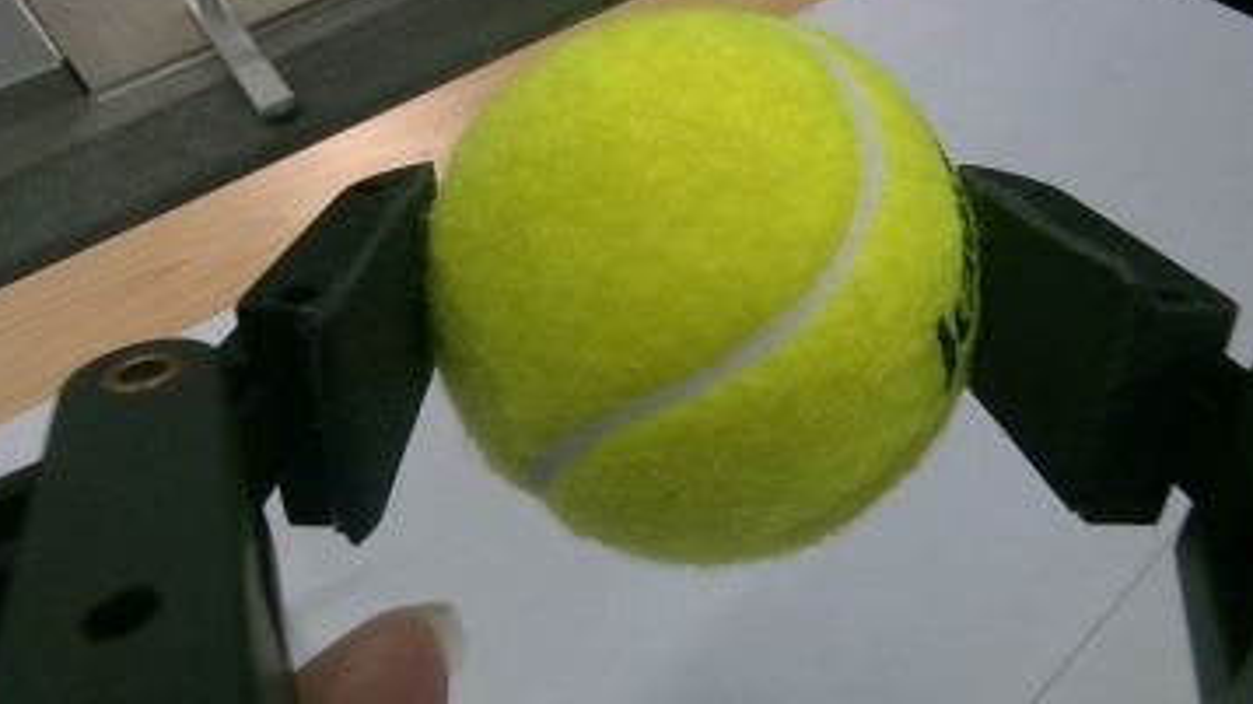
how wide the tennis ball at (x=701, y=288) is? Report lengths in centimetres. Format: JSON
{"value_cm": 6.8}
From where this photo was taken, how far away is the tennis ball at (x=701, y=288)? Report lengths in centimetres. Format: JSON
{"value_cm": 7.9}
